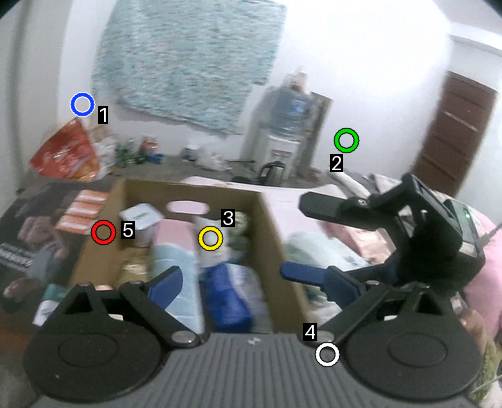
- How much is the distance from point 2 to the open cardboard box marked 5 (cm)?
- 225.5cm
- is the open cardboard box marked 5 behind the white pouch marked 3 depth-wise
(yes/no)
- no
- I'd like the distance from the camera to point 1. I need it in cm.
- 117.0cm
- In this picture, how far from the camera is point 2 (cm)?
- 209.5cm
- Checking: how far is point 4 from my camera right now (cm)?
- 5.2cm
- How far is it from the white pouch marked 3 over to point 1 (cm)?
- 157.1cm
